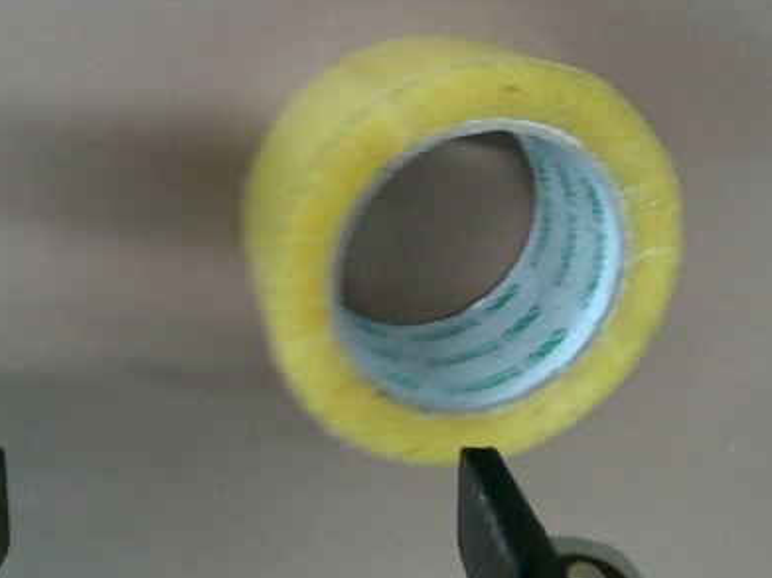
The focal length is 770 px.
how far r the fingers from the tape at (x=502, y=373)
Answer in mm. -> 86 millimeters
